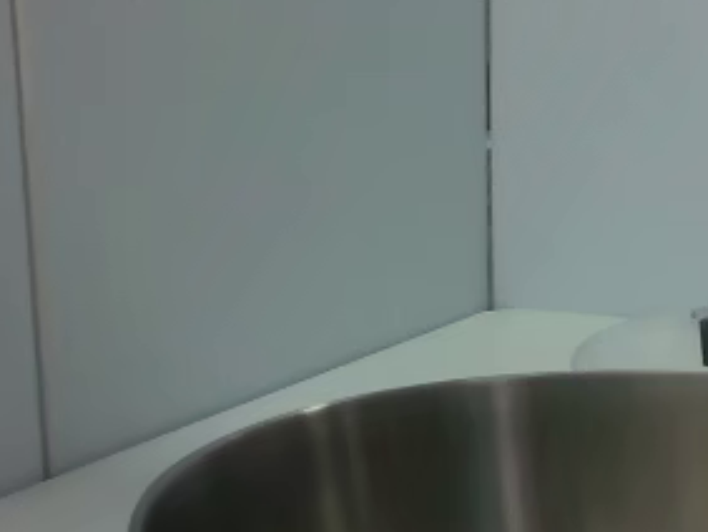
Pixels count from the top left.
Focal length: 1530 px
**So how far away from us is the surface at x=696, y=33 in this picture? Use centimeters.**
88.3

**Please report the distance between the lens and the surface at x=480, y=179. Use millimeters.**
951

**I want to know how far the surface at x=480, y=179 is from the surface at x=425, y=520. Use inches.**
21.5

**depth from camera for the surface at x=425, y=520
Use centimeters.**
42.2

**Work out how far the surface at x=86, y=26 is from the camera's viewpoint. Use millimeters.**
654

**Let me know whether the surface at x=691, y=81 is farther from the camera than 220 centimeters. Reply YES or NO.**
NO

